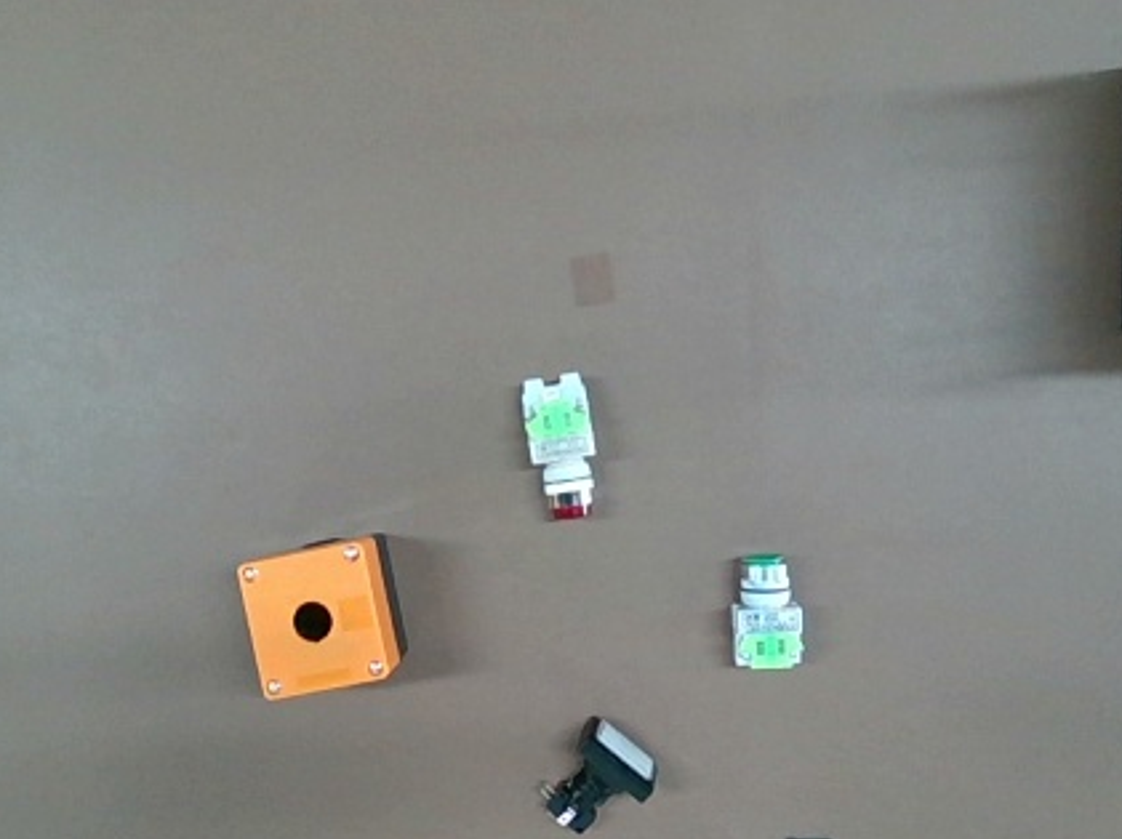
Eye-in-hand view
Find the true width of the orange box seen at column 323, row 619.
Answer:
about 7.9cm
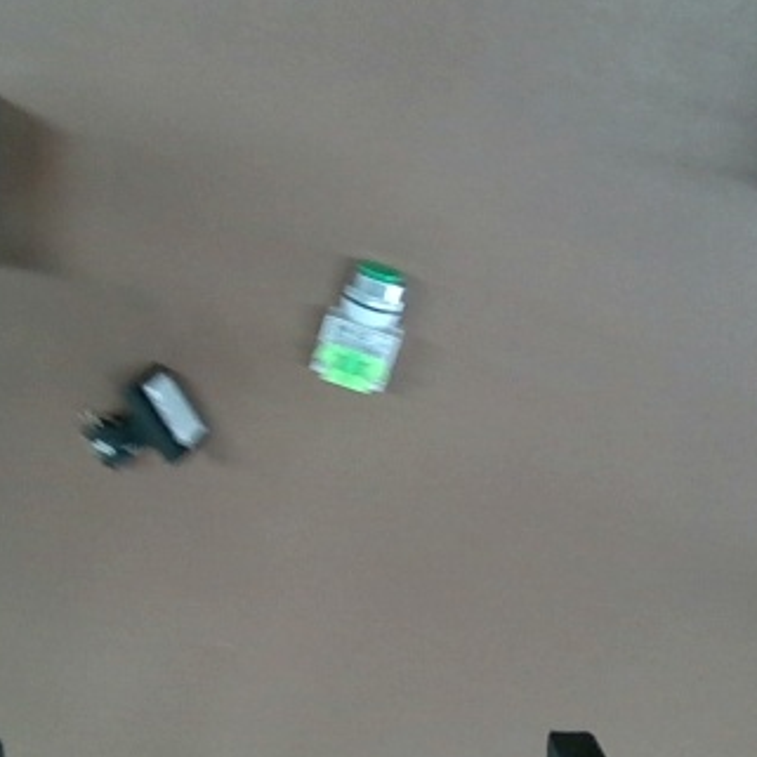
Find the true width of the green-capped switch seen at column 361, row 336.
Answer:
about 4.1cm
